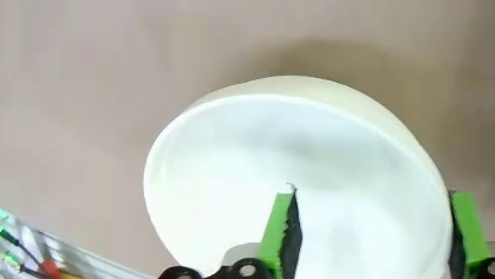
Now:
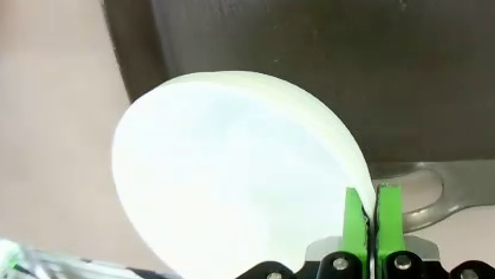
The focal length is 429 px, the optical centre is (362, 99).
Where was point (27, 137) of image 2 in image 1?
[174, 78]
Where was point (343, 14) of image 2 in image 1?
out of view
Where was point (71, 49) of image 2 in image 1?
out of view
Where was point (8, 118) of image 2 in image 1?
[143, 32]
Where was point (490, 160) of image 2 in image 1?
out of view
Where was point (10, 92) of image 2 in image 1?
out of view
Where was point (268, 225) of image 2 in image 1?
out of view
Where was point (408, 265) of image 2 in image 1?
on the gripper
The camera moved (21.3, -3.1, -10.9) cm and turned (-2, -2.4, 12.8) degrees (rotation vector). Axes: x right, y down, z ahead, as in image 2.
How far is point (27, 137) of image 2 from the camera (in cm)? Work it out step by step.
In image 1: (174, 78)
Lens distortion: too large to triangulate
Depth by eye ≈ 29.0 cm
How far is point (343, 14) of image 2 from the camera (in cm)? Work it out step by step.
In image 1: out of view, so can't triangulate
Depth by eye ≈ 22.8 cm
